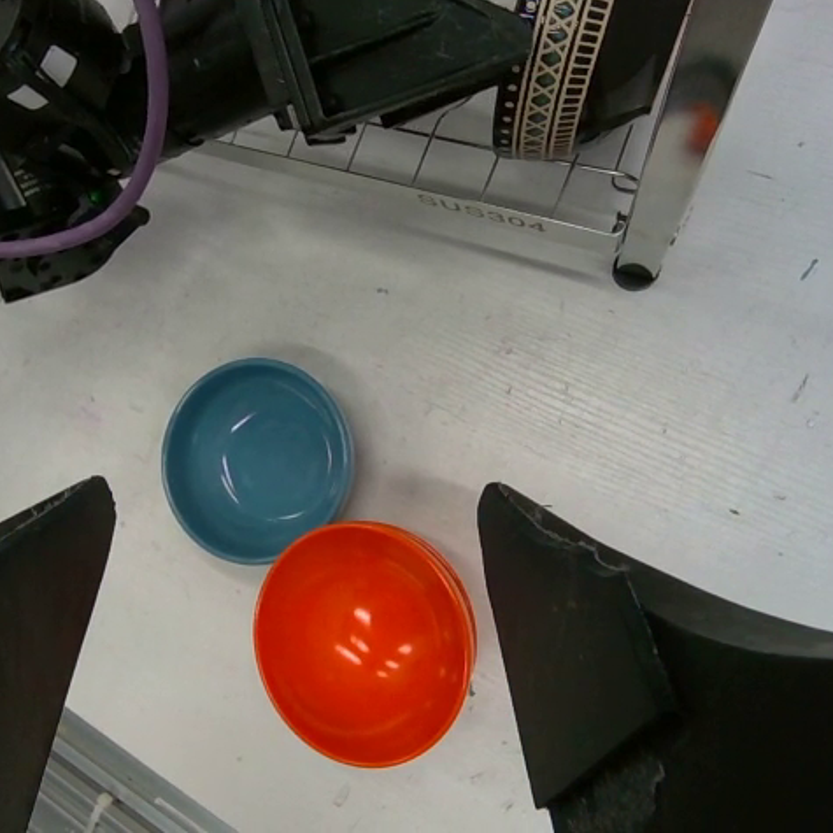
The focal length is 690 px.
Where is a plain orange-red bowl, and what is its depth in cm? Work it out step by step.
Pixel: (363, 644)
Opposite edges: (363, 525), (363, 765)
Apparent size = 765 - 525 = 240 px
Physical size: about 11.1 cm
Distance from the camera = focal length * physical size / apparent size = 690 * 11.1 / 240 = 31.9 cm
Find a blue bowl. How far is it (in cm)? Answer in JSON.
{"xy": [258, 446], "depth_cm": 42.8}
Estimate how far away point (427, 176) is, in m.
0.408
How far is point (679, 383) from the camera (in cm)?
35.5
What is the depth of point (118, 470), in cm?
46.9
